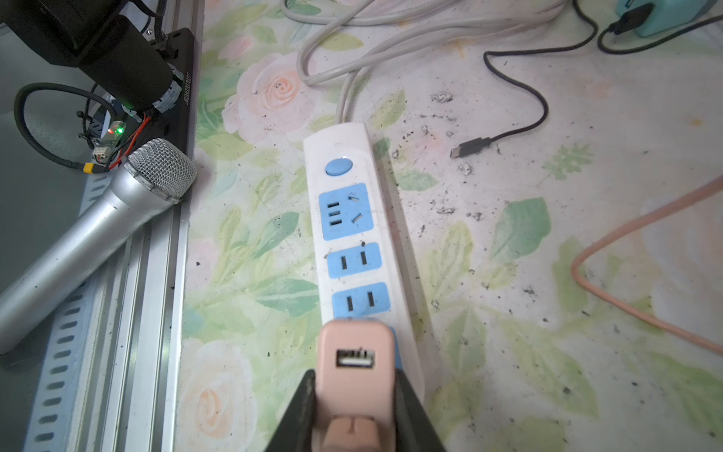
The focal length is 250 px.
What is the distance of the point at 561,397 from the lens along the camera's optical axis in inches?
5.51

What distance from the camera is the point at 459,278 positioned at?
17.0 centimetres

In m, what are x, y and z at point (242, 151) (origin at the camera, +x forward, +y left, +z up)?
(0.244, 0.108, 0.079)

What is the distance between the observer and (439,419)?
147 mm

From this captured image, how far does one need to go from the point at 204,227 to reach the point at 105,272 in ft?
0.329

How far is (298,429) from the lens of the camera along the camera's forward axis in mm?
61

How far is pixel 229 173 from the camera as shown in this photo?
23.8 centimetres

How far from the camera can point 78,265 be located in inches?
8.18

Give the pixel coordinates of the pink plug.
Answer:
[354, 340]

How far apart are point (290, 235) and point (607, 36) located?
0.985 ft

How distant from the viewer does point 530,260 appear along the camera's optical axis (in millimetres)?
165

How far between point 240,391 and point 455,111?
0.260 meters

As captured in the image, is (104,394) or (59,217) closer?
(104,394)

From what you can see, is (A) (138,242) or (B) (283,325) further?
(A) (138,242)

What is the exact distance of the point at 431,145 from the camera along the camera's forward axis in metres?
0.206

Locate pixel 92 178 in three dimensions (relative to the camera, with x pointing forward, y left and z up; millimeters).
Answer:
(273, 283, 62)

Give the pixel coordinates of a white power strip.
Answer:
(338,142)

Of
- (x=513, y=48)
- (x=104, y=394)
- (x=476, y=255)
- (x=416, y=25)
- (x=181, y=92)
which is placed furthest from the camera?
(x=181, y=92)

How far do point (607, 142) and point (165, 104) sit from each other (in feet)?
1.292
